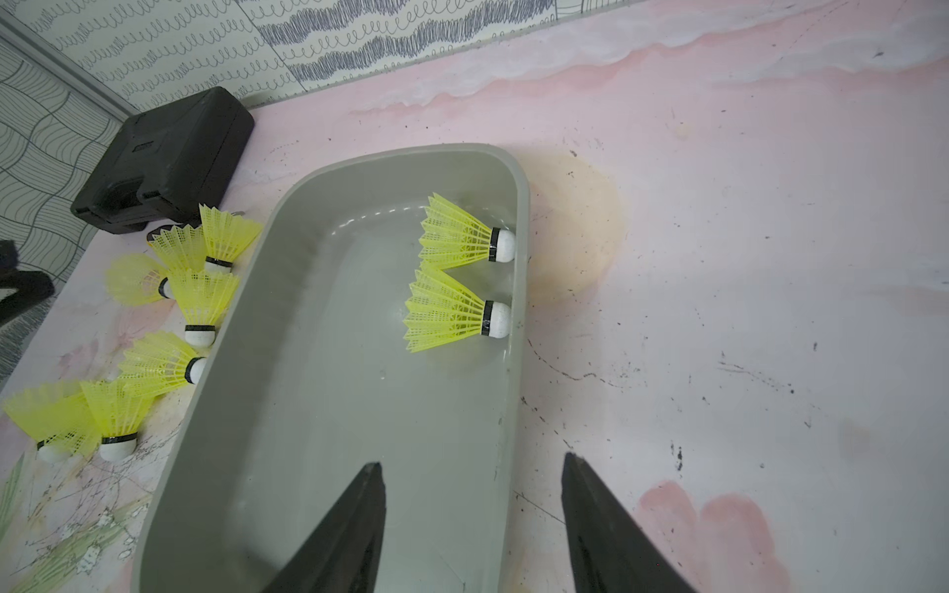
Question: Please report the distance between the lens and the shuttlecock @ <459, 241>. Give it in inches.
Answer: About 10.4 in.

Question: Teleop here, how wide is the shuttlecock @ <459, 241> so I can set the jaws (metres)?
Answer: About 0.043 m.

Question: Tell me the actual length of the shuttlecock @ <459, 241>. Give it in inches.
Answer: About 2.7 in.

